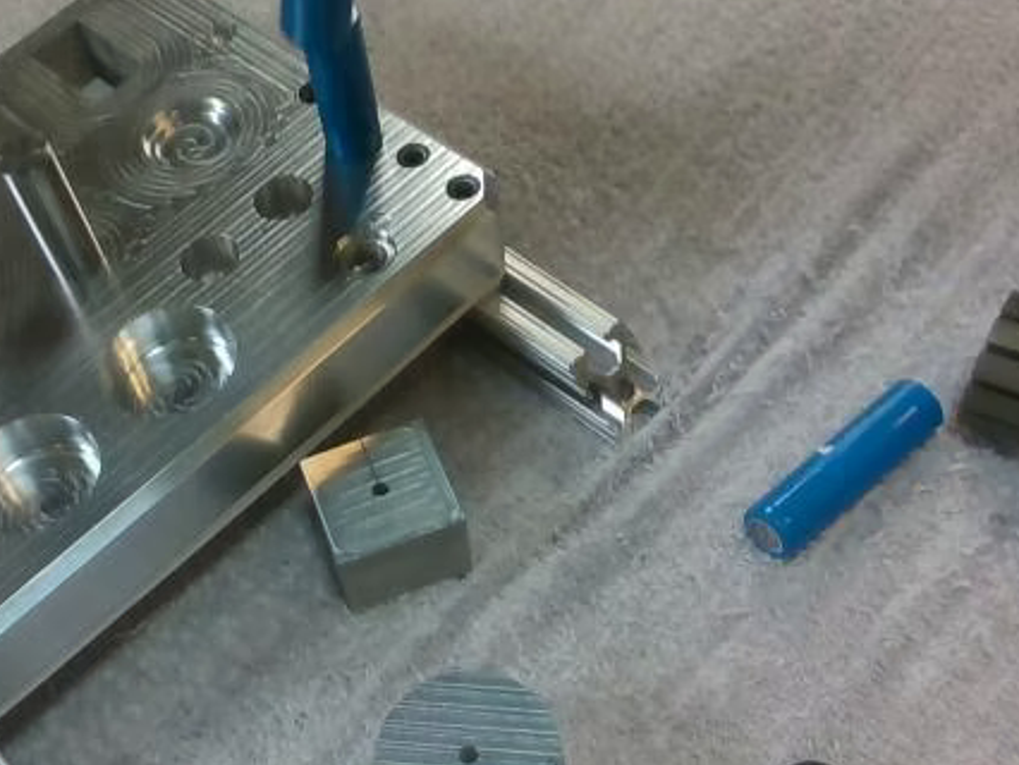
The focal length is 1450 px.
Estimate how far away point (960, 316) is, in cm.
45.8
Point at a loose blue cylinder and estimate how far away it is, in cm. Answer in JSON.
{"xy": [843, 467], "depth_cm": 42.2}
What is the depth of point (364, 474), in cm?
43.0
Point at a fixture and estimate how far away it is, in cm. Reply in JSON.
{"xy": [15, 362], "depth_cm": 43.6}
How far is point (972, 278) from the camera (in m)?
0.464
